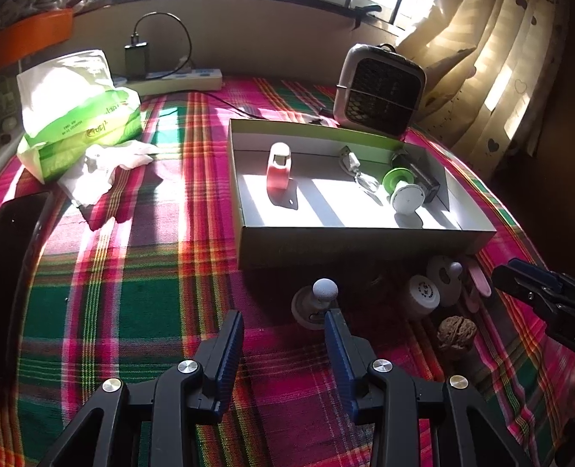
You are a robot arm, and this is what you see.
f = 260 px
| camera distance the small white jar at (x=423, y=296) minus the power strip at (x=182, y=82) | -211 mm |
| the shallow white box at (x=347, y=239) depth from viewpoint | 150 mm |
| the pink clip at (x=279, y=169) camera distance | 202 mm |
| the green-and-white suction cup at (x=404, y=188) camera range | 212 mm |
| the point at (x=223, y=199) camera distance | 197 mm |
